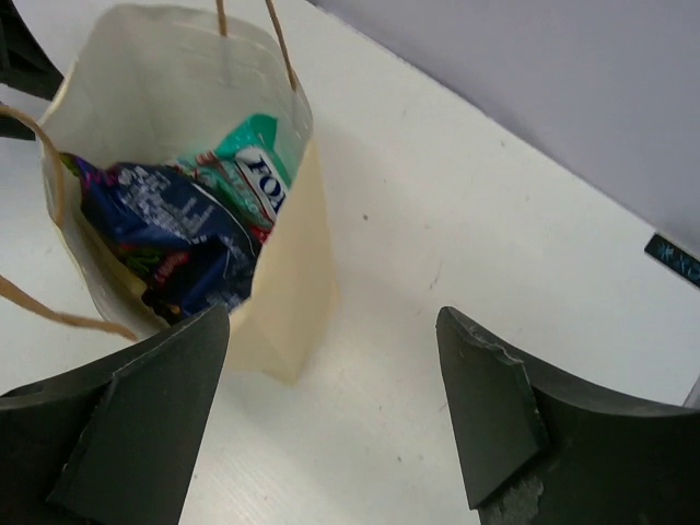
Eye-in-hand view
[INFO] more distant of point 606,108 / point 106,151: Point 606,108.
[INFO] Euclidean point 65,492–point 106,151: 29.9 cm.
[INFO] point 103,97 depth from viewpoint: 29.3 cm.
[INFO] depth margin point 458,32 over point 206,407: 39.3 cm.
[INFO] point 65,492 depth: 6.7 cm.
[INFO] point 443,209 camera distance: 51.8 cm.
